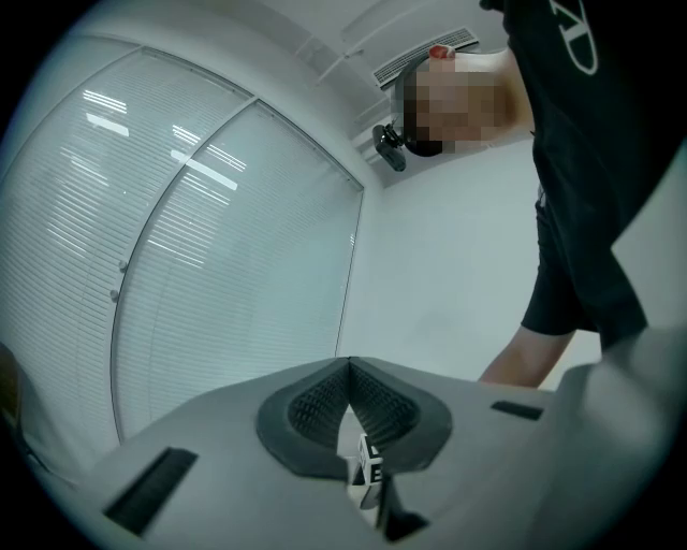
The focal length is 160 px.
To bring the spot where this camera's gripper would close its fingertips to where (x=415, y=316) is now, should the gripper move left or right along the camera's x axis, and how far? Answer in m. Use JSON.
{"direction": "right", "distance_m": 0.444}

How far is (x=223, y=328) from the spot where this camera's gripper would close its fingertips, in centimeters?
67.5

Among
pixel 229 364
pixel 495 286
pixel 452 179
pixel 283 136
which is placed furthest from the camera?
pixel 452 179

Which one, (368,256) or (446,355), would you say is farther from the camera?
(368,256)

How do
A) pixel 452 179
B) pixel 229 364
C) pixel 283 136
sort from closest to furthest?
pixel 229 364, pixel 283 136, pixel 452 179

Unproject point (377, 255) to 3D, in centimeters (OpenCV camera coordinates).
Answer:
(28.2, -16.6, 135.9)

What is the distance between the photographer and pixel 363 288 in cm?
117.7

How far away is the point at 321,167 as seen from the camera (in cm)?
104.3

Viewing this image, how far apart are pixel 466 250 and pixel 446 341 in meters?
0.560

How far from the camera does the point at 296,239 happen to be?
33.42 inches

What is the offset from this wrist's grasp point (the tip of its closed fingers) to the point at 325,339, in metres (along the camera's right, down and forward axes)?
(-0.116, 0.331, 0.796)

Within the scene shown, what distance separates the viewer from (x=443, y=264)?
94.0 cm

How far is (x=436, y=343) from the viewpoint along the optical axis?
813 mm

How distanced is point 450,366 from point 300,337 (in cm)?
82.2

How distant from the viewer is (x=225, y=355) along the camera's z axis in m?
0.530

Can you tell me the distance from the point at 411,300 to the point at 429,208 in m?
0.738

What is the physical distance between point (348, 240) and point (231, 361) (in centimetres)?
98.8

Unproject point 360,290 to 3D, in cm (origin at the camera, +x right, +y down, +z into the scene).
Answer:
(11.4, 11.5, 115.3)

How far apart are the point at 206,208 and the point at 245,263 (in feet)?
0.961

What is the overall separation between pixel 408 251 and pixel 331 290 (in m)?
0.646

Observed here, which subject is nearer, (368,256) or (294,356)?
(294,356)

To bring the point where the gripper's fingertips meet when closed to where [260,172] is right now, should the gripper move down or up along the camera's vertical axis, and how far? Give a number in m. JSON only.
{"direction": "up", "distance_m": 0.594}

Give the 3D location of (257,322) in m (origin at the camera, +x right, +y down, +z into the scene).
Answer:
(-0.384, 0.213, 0.648)

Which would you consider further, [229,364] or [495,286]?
[495,286]

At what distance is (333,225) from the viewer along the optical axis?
105.9 centimetres

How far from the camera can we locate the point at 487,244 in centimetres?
77.5

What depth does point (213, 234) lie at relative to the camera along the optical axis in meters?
0.552
